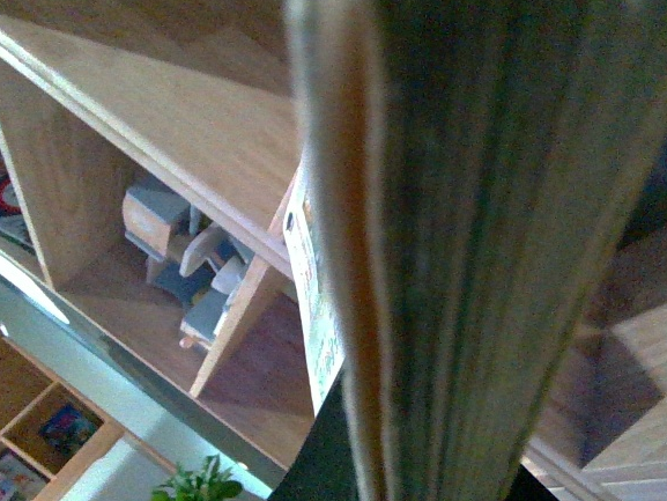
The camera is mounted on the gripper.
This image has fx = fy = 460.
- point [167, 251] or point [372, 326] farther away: point [167, 251]
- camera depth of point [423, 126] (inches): 2.6
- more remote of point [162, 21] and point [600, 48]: point [162, 21]
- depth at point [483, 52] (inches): 2.5
